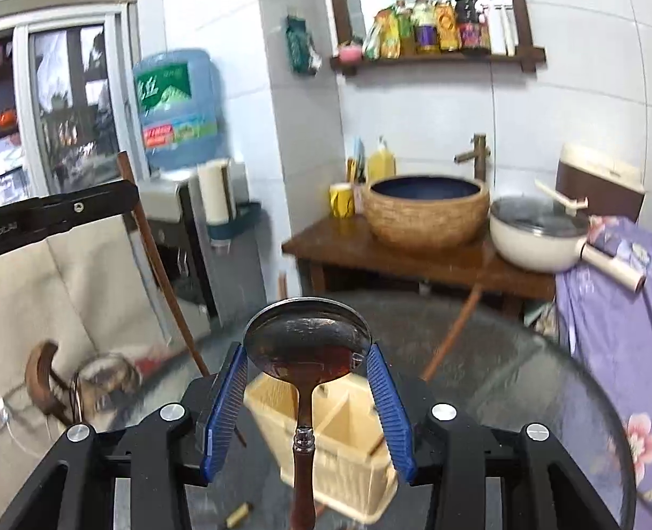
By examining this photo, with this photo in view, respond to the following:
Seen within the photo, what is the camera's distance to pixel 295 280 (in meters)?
1.15

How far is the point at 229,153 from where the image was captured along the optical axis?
1.06m

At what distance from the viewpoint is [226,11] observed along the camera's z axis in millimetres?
801

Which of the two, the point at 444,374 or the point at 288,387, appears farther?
the point at 444,374

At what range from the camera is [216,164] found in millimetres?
843

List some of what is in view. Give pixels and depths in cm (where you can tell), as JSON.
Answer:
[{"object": "cream holder", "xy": [339, 460], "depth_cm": 23.0}, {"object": "glass table", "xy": [548, 390]}, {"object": "spoon", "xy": [307, 347], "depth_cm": 12.2}]

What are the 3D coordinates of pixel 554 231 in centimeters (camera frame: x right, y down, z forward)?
(51.7, -7.3, 61.3)

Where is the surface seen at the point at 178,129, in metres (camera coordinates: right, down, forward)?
(-0.433, -0.402, 0.849)

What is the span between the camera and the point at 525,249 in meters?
0.67

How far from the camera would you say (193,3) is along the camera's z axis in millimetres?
837

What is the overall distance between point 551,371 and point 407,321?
289 mm

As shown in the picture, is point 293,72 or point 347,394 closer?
point 347,394

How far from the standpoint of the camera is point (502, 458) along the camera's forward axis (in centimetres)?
6.4

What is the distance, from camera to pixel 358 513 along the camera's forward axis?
283mm

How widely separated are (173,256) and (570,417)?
1.14m

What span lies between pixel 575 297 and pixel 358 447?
0.63 m

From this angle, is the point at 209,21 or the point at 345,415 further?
the point at 209,21

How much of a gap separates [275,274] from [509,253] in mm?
796
